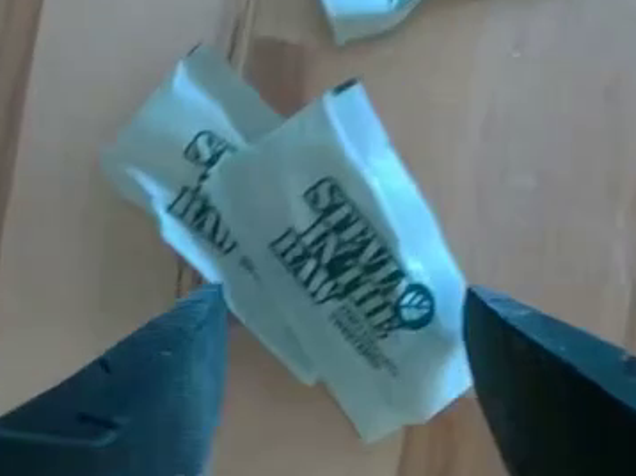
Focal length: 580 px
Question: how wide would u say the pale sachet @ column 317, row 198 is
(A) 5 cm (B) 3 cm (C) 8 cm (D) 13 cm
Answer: B

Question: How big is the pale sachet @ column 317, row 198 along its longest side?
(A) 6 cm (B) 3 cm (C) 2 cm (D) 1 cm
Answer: A

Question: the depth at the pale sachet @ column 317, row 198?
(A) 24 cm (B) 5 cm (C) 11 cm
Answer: C

